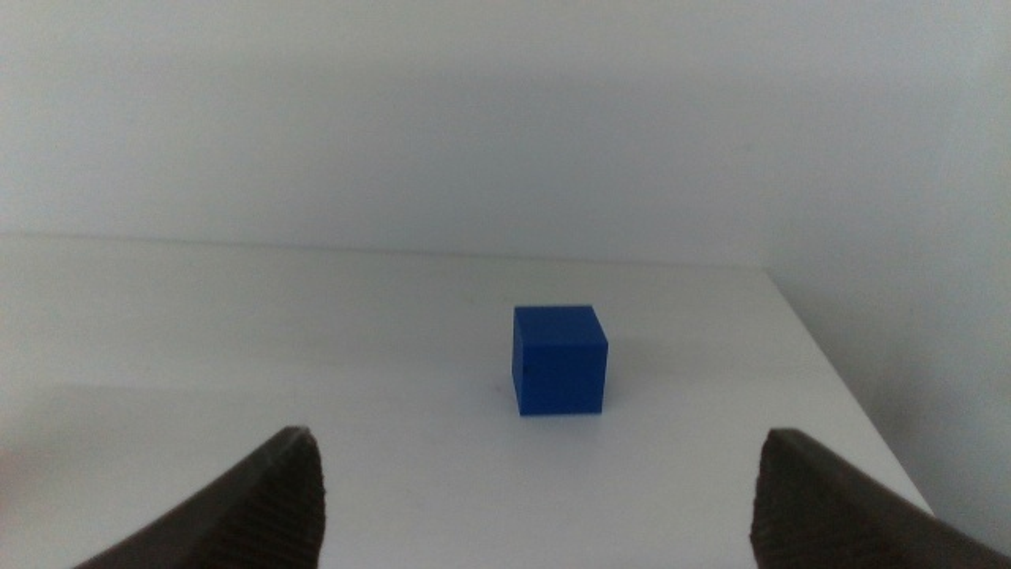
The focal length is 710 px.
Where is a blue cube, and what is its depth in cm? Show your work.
Location: (559, 340)
Endpoints: (558, 307), (561, 413)
Size in pixels = sqrt((561 - 558)^2 + (413 - 307)^2) = 106 px
True size: about 6.6 cm
Distance = focal length * true size / size in pixels = 710 * 6.6 / 106 = 44.2 cm
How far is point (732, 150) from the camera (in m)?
0.614
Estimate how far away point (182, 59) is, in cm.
61.3
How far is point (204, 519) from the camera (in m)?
0.086
